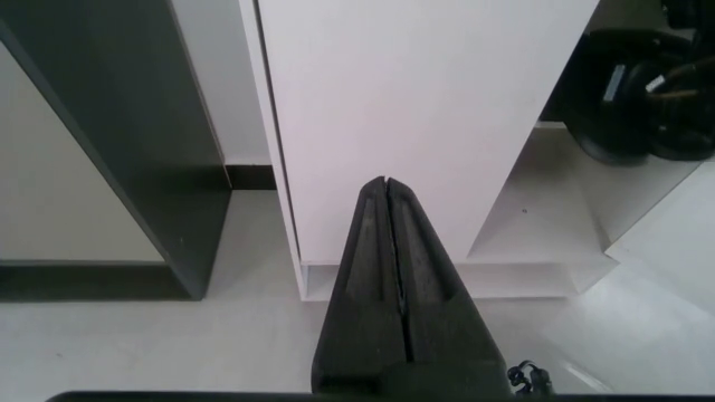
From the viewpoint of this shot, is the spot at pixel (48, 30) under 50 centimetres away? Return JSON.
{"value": true}
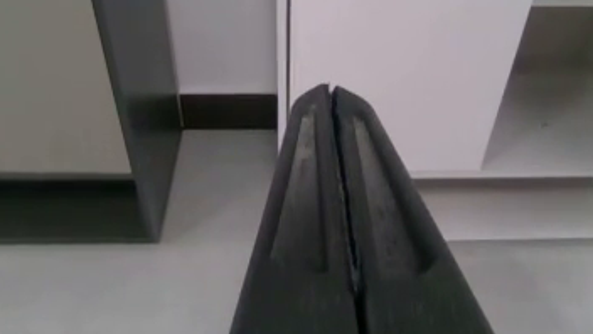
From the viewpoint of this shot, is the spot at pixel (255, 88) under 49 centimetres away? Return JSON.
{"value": false}
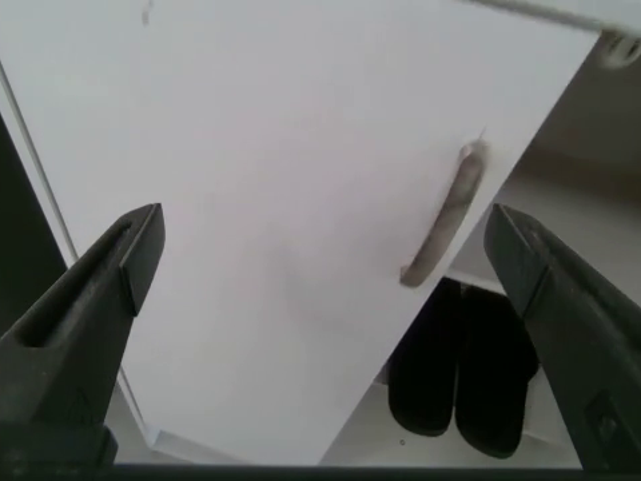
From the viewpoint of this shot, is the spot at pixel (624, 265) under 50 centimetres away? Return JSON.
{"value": true}
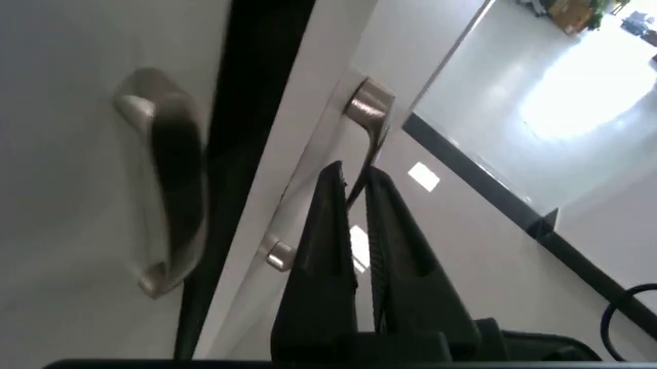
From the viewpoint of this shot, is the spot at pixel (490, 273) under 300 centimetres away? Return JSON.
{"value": true}
